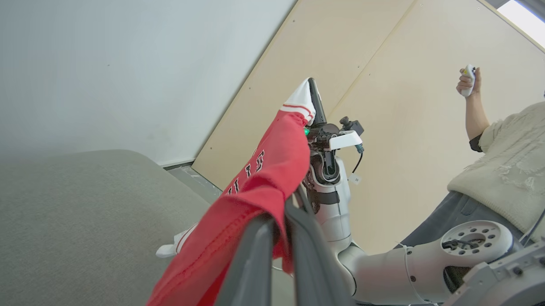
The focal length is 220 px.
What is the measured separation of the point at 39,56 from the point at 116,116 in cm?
30.2

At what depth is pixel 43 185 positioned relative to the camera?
16.90 inches

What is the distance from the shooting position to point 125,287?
0.36 m

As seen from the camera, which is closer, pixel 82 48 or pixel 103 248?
pixel 103 248

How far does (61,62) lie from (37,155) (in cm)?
27.9

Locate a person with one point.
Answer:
(513, 166)

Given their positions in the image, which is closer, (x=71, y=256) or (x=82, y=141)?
(x=71, y=256)

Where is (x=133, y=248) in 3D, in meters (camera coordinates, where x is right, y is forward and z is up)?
(-0.270, 0.428, -0.187)

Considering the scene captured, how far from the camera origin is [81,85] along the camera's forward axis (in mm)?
583

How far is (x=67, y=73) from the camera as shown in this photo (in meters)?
0.54

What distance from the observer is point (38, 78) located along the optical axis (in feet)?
1.60

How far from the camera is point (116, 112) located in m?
0.74

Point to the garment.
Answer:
(258, 180)

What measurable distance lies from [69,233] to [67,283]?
0.10 metres

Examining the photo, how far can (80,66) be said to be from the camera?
553 millimetres

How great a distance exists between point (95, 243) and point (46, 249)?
70 millimetres

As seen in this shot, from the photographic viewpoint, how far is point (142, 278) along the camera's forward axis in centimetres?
39.0

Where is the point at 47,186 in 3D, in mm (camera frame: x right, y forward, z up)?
(-456, 431, -69)

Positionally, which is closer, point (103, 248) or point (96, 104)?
point (103, 248)
